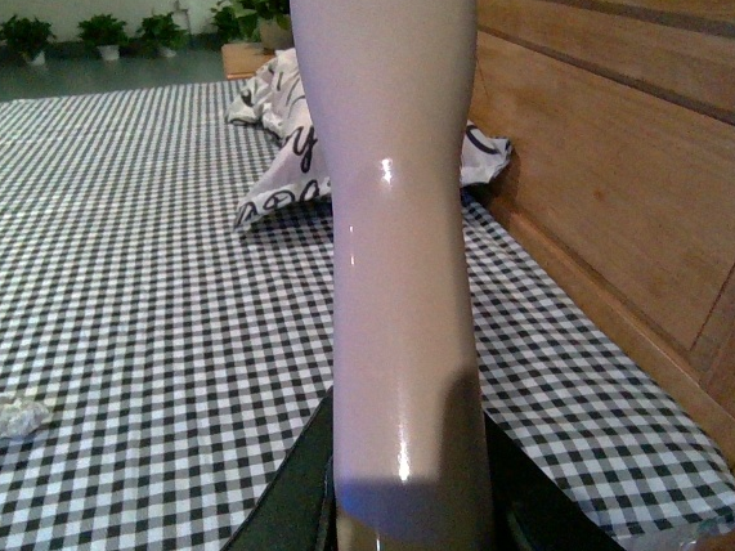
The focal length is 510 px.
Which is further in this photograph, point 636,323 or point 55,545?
point 636,323

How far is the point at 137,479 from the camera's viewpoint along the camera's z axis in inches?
16.50

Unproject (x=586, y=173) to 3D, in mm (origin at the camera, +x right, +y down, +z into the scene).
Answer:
(249, -116, 594)

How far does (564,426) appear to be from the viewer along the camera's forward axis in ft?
1.528

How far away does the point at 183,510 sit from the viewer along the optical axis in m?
0.397

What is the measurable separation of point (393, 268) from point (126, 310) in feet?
1.985

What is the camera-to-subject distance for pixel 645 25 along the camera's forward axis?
492 millimetres

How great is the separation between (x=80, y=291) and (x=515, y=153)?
613mm

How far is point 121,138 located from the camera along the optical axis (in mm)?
1114

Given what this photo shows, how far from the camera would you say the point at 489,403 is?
0.490m

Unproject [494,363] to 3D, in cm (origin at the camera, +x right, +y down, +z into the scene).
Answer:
(13.2, 9.2, 53.6)

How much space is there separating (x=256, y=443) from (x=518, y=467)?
415 mm

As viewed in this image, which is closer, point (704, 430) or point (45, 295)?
point (704, 430)

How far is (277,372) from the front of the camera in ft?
1.720

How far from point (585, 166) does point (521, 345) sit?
8.59 inches

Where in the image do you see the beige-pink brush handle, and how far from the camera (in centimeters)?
[395,233], 8.4 centimeters

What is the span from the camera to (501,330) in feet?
1.908
